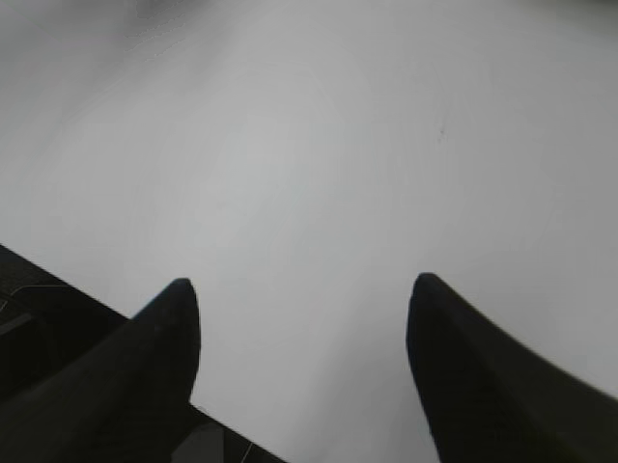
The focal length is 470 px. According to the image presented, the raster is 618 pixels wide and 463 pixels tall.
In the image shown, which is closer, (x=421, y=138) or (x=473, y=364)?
(x=473, y=364)

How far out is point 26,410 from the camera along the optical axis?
68mm

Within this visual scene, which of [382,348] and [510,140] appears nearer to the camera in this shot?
[382,348]

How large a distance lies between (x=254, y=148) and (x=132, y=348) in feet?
0.79

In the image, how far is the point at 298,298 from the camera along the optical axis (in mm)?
294

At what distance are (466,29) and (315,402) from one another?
27.2 centimetres

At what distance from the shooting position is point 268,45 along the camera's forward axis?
33.4 cm

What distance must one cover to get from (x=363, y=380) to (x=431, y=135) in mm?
164

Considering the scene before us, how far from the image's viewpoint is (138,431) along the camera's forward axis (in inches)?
3.19

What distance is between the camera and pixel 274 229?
0.998ft

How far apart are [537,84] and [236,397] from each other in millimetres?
286

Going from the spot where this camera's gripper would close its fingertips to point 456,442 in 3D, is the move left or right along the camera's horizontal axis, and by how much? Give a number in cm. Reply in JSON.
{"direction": "right", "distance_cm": 2.9}

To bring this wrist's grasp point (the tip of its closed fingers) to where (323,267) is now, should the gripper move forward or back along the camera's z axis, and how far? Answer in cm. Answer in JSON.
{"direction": "forward", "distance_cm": 17.8}

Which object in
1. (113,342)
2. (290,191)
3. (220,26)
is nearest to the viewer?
(113,342)

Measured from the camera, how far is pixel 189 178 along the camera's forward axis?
31.1cm

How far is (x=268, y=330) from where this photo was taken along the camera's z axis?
11.40 inches

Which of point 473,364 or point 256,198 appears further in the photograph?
point 256,198

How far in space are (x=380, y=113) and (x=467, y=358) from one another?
257 mm

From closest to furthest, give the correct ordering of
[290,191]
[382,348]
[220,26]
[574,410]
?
[574,410], [382,348], [290,191], [220,26]

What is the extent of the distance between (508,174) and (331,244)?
4.97 inches

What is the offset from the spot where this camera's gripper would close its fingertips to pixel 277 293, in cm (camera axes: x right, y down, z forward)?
(-2.0, 2.4, 17.4)

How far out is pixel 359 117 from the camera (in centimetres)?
32.3

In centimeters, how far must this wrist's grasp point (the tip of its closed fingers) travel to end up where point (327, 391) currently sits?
18.0

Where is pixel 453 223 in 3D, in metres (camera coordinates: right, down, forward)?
(0.092, 0.006, 0.306)

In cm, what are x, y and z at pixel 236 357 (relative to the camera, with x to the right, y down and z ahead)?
(-4.5, 8.6, 28.6)

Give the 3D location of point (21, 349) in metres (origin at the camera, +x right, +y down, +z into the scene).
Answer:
(-0.393, 0.185, 0.649)

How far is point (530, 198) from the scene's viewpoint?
0.31 m
